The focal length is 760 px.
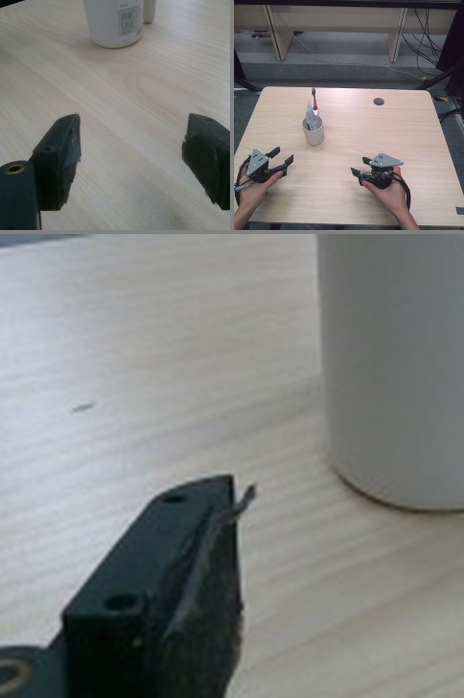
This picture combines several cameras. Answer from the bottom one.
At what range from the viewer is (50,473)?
0.820 ft

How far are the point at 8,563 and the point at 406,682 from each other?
11.0 cm

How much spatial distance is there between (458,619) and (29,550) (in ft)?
0.382

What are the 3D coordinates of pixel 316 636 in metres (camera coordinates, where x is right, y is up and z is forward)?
(0.021, -0.041, 0.181)

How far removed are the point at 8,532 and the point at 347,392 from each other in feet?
0.336

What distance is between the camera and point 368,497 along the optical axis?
0.228 metres

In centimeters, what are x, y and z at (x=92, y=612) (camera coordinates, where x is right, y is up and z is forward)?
(-1.2, -1.3, 7.2)

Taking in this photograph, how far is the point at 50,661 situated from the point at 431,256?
5.30 inches

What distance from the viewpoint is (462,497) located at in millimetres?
209

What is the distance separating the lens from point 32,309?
1.218ft

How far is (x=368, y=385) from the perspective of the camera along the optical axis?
205mm

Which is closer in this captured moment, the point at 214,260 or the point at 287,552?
the point at 287,552

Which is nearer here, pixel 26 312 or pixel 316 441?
pixel 316 441

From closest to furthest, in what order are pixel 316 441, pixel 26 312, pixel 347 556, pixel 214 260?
pixel 347 556 → pixel 316 441 → pixel 26 312 → pixel 214 260

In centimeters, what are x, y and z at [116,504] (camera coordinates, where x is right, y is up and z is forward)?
(-3.2, -1.1, 23.3)

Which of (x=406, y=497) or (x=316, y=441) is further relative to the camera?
(x=316, y=441)

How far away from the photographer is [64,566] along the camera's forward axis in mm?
210

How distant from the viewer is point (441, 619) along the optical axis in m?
0.182

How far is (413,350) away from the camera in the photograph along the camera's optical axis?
7.43 inches

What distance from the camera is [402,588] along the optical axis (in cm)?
19.3

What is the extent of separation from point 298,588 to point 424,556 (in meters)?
0.036

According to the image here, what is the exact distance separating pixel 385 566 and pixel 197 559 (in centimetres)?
12.5

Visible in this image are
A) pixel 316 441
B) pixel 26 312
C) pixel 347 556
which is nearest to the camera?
pixel 347 556
